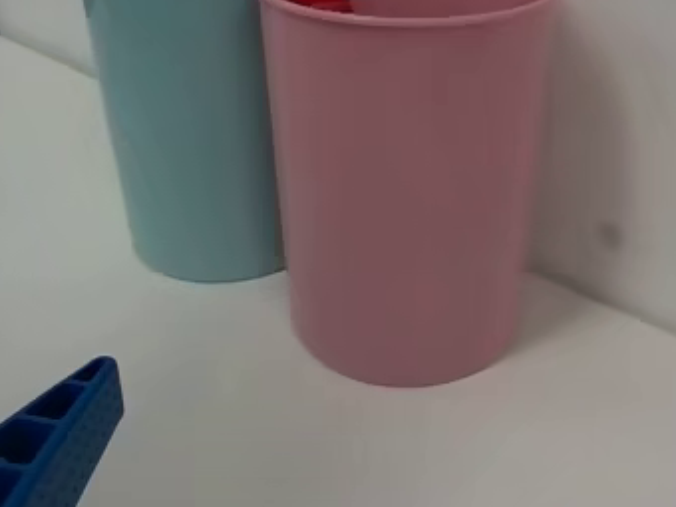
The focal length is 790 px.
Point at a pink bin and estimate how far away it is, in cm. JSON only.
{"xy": [406, 156], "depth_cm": 37.9}
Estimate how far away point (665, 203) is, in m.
0.462
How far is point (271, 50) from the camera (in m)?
0.393
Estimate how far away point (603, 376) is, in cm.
45.6
